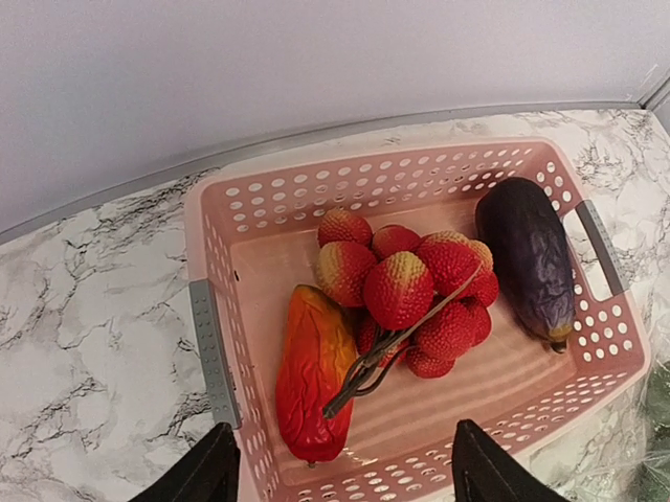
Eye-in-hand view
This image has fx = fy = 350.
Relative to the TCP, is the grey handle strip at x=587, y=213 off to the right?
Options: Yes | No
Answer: Yes
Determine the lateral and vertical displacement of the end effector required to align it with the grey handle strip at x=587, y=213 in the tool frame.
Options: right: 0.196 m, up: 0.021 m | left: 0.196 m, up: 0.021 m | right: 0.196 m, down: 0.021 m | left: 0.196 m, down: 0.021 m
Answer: right: 0.196 m, up: 0.021 m
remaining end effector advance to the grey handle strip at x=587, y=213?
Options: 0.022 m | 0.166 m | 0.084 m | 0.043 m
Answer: 0.166 m
